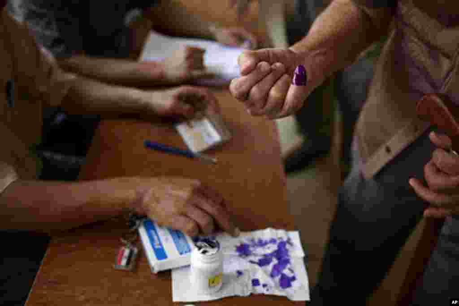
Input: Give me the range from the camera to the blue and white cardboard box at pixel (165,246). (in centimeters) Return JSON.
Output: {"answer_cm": 110}
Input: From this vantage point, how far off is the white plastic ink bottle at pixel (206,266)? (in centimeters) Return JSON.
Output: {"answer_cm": 103}
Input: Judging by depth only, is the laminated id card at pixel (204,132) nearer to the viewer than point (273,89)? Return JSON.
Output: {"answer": false}
